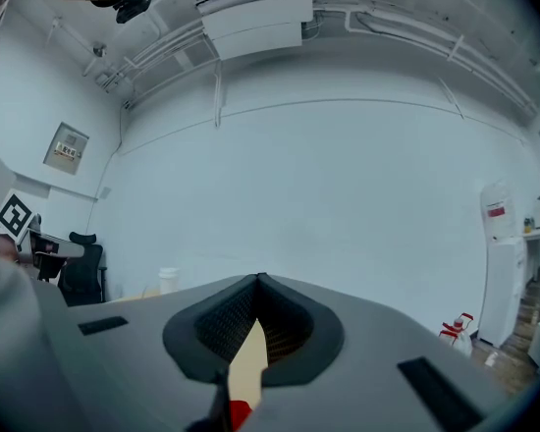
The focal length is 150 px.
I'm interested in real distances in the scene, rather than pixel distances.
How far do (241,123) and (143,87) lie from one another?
1885 mm

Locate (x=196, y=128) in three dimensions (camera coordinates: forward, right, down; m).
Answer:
(1.137, -0.670, -0.808)

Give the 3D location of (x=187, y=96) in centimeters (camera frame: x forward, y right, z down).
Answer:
(125.0, -94.5, -137.3)

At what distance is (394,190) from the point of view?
79.8 cm

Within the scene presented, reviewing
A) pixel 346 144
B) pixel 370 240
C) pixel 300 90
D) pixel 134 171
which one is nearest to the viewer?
pixel 370 240

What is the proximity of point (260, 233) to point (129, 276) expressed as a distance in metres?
1.390

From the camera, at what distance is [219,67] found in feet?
3.742

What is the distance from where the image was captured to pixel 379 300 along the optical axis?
71.7 cm

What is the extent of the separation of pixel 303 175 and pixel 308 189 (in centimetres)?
10.3

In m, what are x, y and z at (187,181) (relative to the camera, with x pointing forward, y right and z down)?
(1.065, -0.665, -0.273)

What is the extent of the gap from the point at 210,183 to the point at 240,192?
257 mm

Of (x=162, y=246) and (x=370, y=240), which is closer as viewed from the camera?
(x=370, y=240)

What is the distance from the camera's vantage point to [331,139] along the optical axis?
91.5 cm

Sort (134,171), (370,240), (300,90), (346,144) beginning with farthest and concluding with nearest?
(134,171), (300,90), (346,144), (370,240)

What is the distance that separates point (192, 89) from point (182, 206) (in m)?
1.443

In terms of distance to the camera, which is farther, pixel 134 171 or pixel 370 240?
pixel 134 171

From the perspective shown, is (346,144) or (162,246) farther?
(162,246)

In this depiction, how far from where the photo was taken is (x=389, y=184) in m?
0.809

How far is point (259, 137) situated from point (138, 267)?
1.536 meters

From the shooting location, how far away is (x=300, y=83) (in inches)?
40.50

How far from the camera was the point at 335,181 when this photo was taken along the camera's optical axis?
87.4 cm

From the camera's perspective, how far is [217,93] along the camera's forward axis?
3.624ft

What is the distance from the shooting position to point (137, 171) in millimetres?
1206
